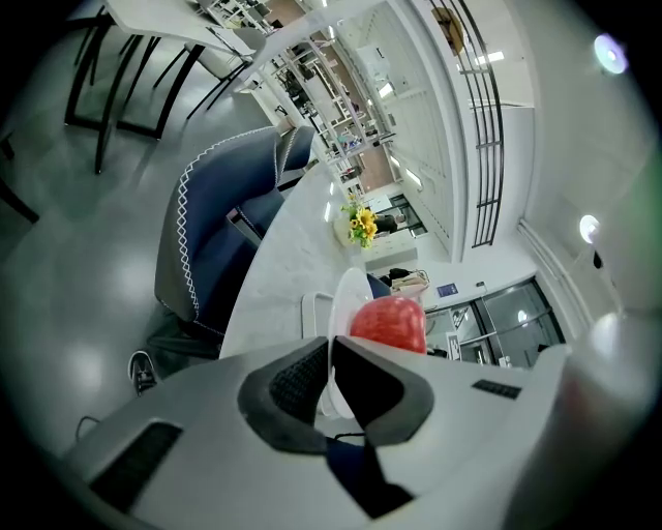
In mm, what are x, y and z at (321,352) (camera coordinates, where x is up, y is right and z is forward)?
(-59, -7, 92)

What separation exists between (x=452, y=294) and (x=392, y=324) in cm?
442.3

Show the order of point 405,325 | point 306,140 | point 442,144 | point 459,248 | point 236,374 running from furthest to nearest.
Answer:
1. point 459,248
2. point 442,144
3. point 306,140
4. point 405,325
5. point 236,374

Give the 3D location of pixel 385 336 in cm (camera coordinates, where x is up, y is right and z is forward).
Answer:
(-6.5, 4.6, 12.1)

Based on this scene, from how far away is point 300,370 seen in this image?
0.237ft

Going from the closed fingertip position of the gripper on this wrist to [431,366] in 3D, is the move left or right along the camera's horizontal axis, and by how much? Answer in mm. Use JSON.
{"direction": "right", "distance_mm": 39}

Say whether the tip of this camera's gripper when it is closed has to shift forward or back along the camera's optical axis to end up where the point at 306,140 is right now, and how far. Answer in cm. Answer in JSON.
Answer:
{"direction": "forward", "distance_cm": 36.9}

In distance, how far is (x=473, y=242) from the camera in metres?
2.792

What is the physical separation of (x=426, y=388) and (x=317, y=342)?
0.069 m

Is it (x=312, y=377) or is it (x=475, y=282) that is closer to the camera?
(x=312, y=377)

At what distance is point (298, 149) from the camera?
1.552 feet

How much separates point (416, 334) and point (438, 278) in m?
4.283

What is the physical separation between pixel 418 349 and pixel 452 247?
367.5cm

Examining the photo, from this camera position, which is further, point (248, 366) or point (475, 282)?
point (475, 282)

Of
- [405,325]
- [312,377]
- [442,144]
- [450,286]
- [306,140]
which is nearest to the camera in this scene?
[312,377]

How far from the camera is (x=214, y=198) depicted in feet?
0.631

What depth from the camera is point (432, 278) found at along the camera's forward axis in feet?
11.487

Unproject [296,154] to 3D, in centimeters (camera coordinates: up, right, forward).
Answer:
(37.8, -12.4, 48.6)

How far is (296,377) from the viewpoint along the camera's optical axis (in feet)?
0.228

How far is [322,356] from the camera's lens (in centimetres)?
9.2

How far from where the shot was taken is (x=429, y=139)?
218.0cm

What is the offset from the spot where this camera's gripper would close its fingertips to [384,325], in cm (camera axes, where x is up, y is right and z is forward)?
(-0.2, 3.7, 1.5)

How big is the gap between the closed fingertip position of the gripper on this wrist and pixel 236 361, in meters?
0.073

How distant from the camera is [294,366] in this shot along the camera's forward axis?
0.068 meters

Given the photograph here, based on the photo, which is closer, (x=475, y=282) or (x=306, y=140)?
(x=306, y=140)
